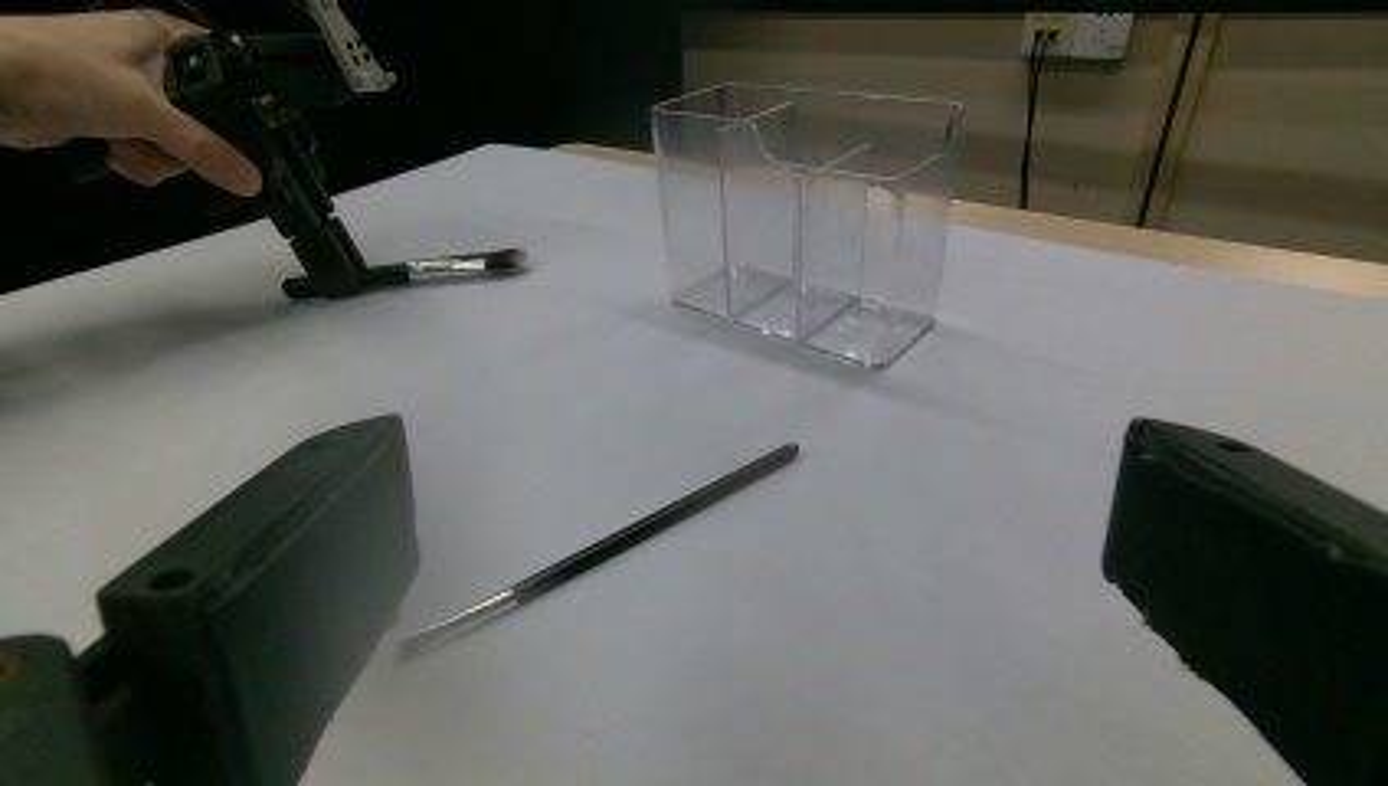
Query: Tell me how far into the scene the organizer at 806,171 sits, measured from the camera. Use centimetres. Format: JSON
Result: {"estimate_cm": 28.5}
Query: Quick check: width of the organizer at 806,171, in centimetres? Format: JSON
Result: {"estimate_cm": 13.1}
